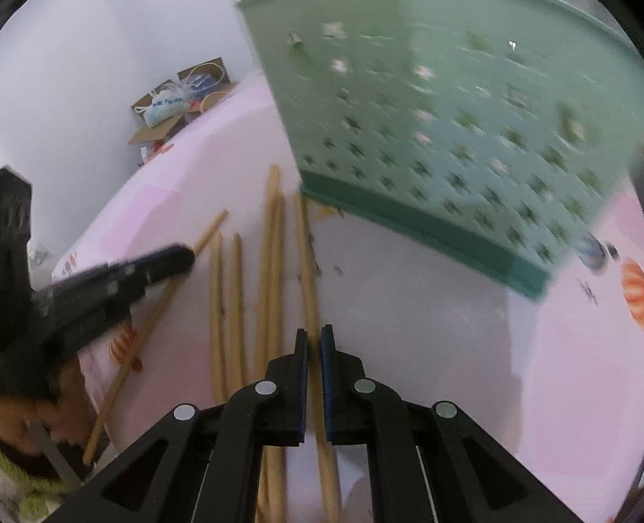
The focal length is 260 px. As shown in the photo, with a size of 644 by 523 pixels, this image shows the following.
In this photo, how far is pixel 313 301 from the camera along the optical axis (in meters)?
0.139

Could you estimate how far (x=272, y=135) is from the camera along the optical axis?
250mm

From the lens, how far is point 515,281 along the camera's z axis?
0.388ft

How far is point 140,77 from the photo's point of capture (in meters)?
0.850

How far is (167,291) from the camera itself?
0.163 m

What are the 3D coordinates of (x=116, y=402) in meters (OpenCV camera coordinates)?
(-0.142, 0.096, 0.121)

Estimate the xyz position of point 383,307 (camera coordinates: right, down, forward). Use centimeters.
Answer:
(3.2, 2.4, 13.2)

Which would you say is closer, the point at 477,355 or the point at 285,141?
the point at 477,355

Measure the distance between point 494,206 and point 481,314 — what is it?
0.185 feet

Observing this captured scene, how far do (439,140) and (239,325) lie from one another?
0.136 metres

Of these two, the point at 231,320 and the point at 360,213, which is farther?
the point at 360,213

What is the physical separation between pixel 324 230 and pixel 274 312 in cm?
6.1

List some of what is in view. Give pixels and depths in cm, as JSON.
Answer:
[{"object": "single chopstick", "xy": [306, 264], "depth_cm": 15.2}]

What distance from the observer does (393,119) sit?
0.326 feet

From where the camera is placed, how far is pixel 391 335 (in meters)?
0.123

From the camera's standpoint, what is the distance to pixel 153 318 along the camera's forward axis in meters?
0.153

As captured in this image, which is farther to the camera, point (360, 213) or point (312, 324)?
point (360, 213)
